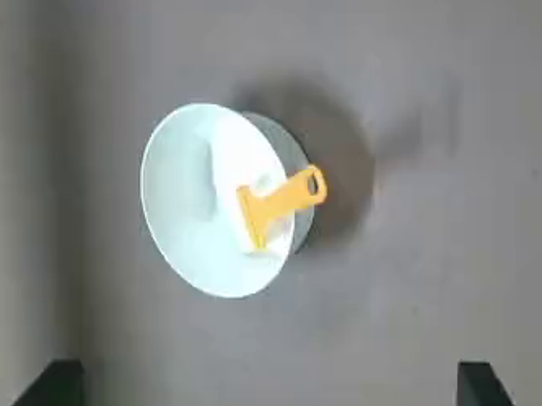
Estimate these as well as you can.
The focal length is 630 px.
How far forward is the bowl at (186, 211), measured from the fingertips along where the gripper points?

About 10.5 inches, forward only.

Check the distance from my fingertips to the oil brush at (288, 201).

Around 7.2 inches, I'd say.

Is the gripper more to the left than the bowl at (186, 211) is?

No.

